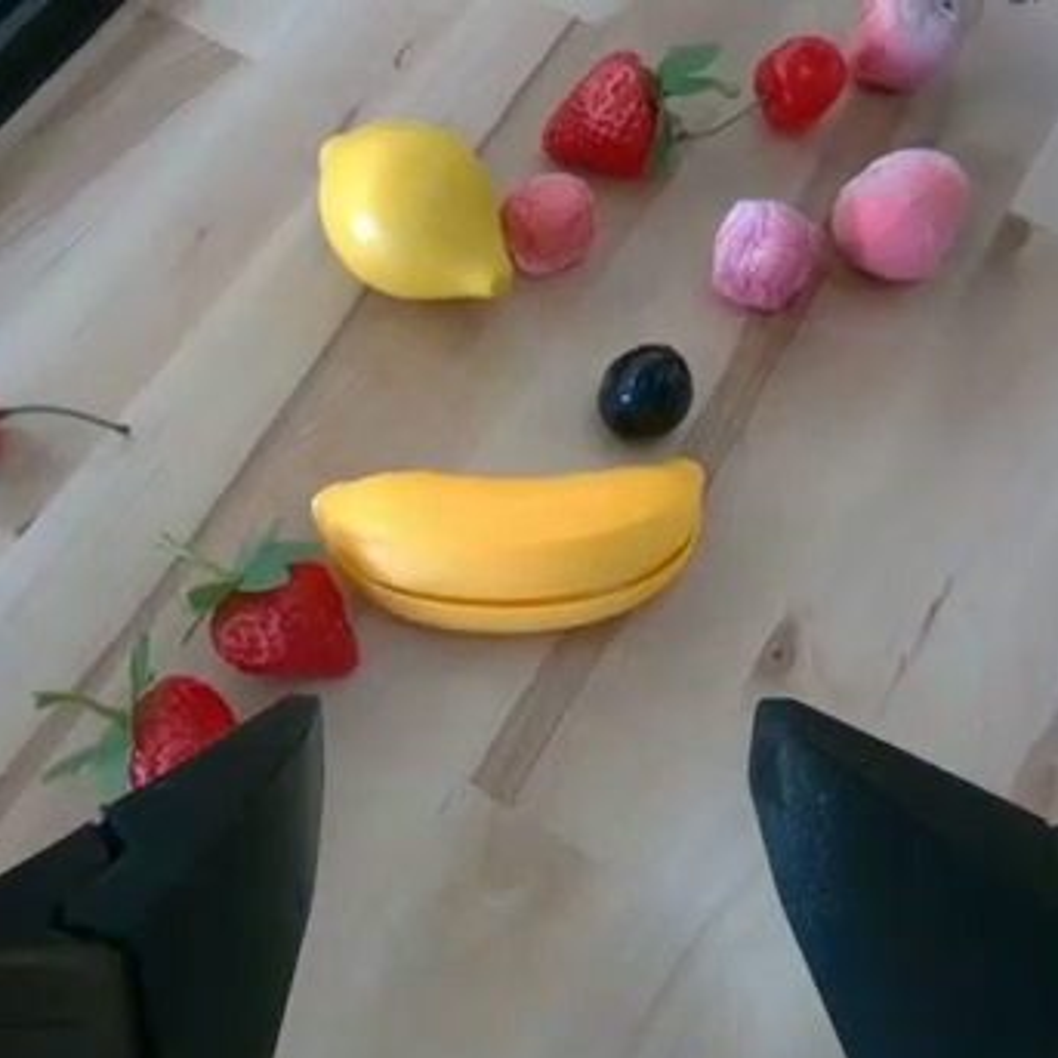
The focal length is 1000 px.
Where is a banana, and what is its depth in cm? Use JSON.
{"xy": [479, 553], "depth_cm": 22.5}
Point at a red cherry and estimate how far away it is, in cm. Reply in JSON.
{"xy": [800, 72], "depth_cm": 28.4}
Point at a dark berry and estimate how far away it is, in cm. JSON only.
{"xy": [649, 384], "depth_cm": 25.0}
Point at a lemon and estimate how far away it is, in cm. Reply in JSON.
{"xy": [402, 180], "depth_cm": 25.1}
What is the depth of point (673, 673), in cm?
24.4
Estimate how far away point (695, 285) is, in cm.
28.1
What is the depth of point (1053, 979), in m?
0.061
